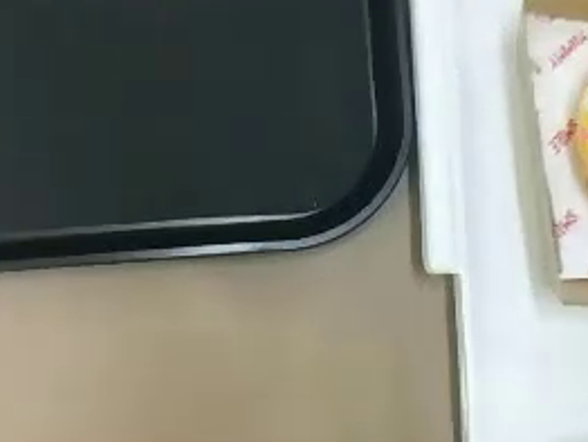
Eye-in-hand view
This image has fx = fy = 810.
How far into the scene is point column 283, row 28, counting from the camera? Approximately 14.5in.
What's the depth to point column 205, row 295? Approximately 13.9in.
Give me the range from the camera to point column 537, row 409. Approximately 13.9in.
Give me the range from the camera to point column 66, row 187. Approximately 13.9in.
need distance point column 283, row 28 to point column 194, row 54 Approximately 1.7in.
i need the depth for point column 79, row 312 Approximately 13.7in.
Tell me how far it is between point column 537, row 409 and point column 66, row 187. Approximately 9.3in.
